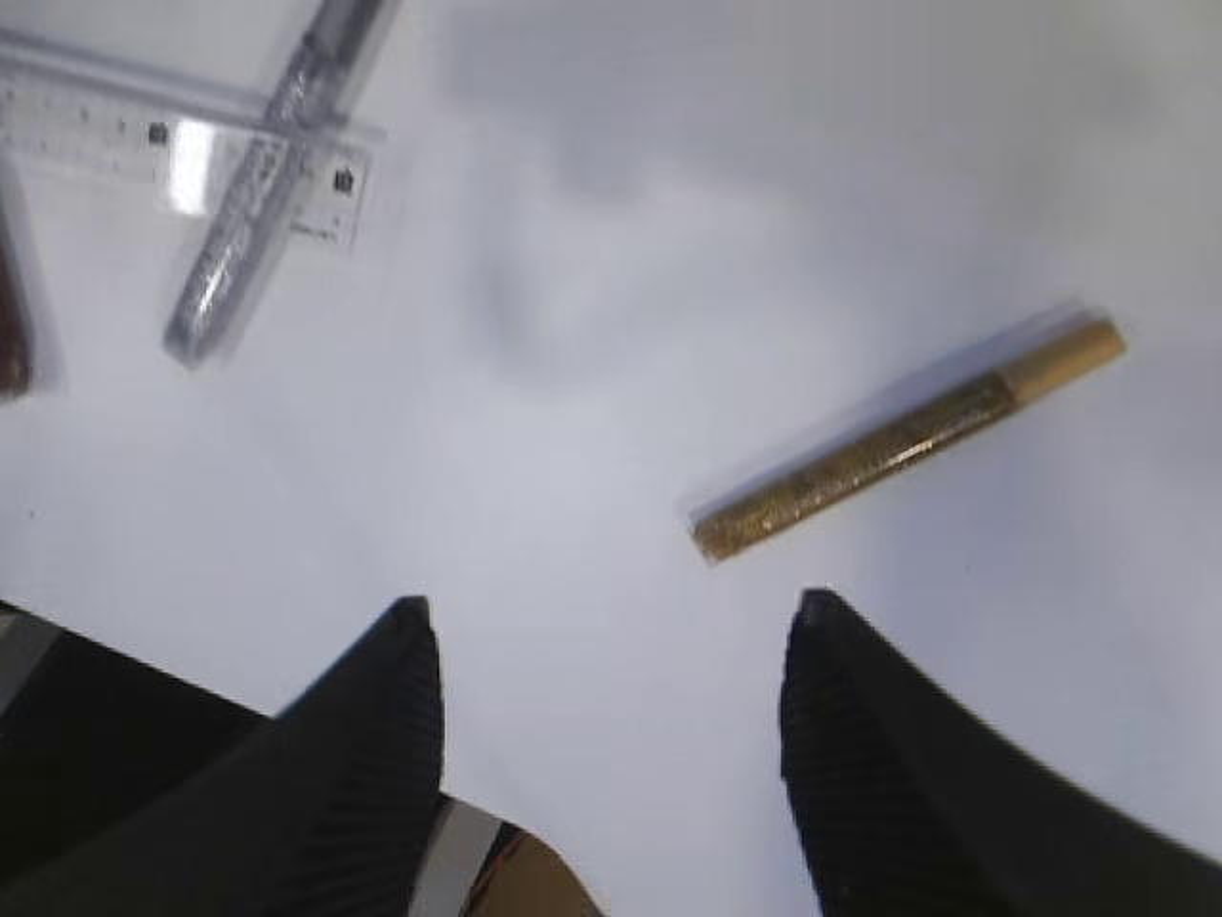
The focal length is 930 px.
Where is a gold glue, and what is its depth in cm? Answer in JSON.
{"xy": [907, 436], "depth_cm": 26.4}
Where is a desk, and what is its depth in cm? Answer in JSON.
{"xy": [629, 211], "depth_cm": 26.2}
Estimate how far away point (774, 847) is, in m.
0.311
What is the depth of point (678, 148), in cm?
25.7
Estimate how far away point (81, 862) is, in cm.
6.7
